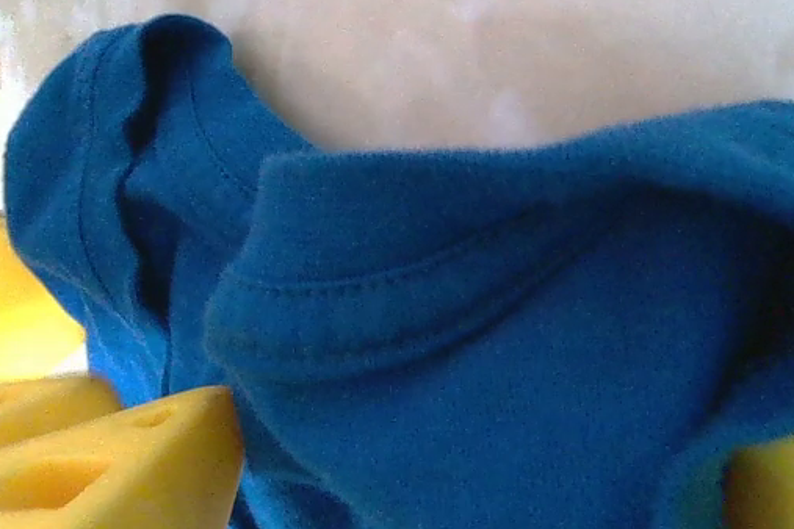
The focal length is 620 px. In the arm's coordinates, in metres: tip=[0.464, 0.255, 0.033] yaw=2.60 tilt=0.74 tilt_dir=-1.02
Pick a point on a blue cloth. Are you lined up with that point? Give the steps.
Blue cloth: at (516, 349)
Where the gripper would land if lowered vertically: (463, 417)
Offset right in the image ≈ 0.015 m
Offset up in the image ≈ 0.017 m
Image right, in the arm's axes = (cos(yaw), sin(yaw)) = (cos(2.60), sin(2.60)) = (-0.857, 0.516)
Image up, in the arm's axes = (-sin(yaw), cos(yaw)) = (-0.516, -0.857)
Move = offset right * image right + offset up * image up = 0.015 * (-0.857, 0.516) + 0.017 * (-0.516, -0.857) = (-0.022, -0.007) m
Target = tip + move = (0.464, 0.255) + (-0.022, -0.007) = (0.442, 0.248) m
Distance to move = sqrt((-0.022)^2 + (-0.007)^2) = 0.023 m
Lined up (within 0.02 m)? 0.023 >= 0.02, so no
